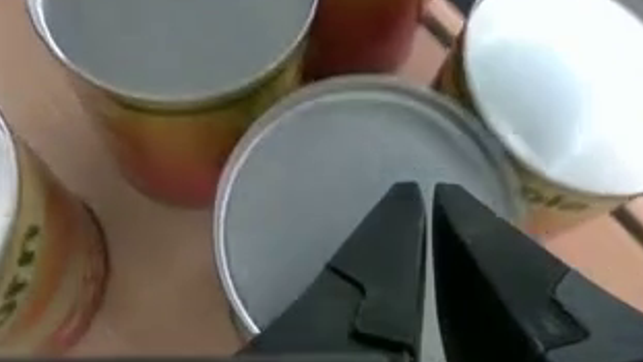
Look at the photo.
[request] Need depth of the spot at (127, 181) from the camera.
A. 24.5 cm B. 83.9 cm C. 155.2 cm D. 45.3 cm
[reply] A
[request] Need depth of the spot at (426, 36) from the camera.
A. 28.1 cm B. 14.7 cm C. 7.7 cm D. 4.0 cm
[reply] A
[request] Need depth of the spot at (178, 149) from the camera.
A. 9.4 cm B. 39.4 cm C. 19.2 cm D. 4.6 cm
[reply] C
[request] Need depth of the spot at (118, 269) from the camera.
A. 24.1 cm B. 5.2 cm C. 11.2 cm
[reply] A
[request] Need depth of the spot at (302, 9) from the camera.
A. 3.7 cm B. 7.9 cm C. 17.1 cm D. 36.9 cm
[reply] C
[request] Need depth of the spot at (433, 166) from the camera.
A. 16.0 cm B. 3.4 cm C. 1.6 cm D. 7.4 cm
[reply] A
